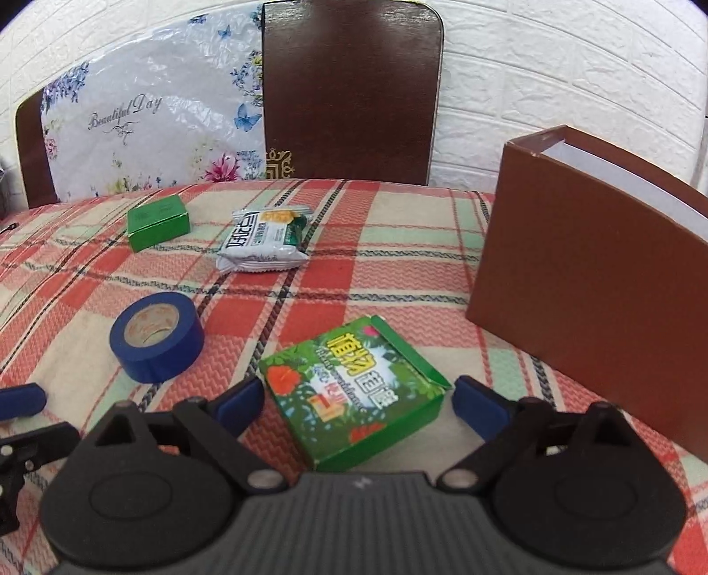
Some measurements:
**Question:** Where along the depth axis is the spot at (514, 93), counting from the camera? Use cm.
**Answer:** about 31.0 centimetres

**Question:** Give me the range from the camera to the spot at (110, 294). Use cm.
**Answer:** about 19.1 centimetres

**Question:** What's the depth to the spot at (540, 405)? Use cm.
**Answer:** about 8.3 centimetres

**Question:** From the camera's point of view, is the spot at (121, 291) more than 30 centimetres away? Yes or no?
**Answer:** no

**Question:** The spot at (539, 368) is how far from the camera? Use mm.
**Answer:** about 157 millimetres

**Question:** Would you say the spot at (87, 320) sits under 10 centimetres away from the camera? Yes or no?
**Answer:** no

